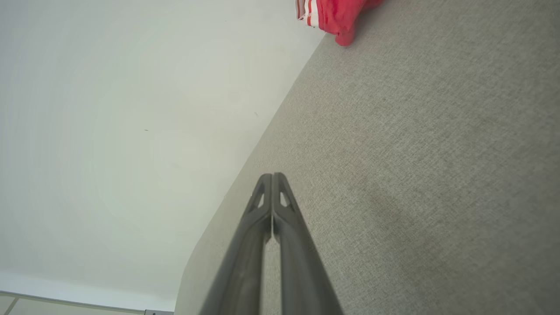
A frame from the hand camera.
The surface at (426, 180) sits 13.9 cm from the camera.
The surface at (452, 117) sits 14.0 cm from the camera.
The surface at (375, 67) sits 23.5 cm from the camera.
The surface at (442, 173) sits 13.2 cm from the camera.
